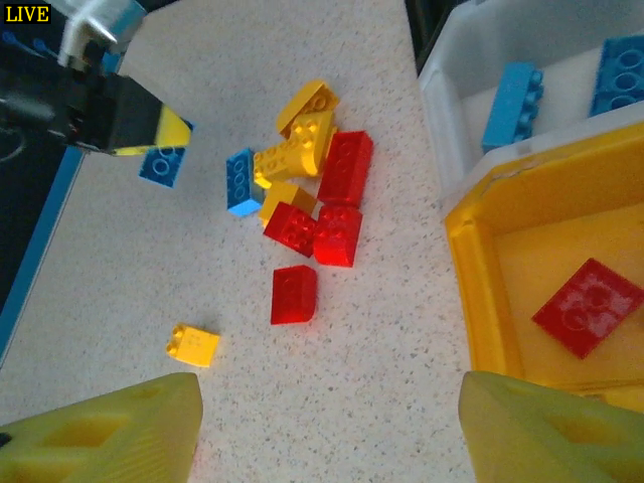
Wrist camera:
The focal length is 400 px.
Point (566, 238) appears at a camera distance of 247 millimeters.
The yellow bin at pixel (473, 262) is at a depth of 236 millimeters.
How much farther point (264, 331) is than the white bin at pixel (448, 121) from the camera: 83 millimeters.
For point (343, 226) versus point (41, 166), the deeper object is point (41, 166).
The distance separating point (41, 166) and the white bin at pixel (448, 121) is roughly 745 millimeters.
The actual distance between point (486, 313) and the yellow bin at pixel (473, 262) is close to 32 millimeters.
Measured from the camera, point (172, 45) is 618 millimeters away.
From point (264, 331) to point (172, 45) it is 509 millimeters.
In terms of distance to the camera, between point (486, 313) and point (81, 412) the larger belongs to point (486, 313).
